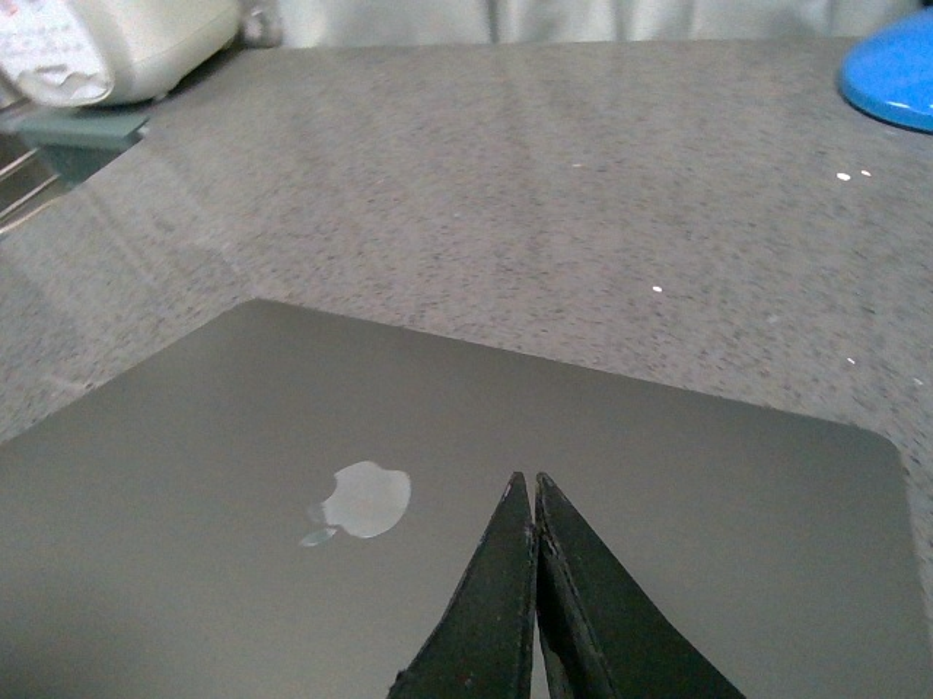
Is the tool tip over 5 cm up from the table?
Yes

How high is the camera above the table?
The lens's height over the table is 20.7 cm.

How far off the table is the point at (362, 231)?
Relative to the table, the height of the point at (362, 231) is 0.0 cm.

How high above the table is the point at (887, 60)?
Relative to the table, the height of the point at (887, 60) is 1.9 cm.

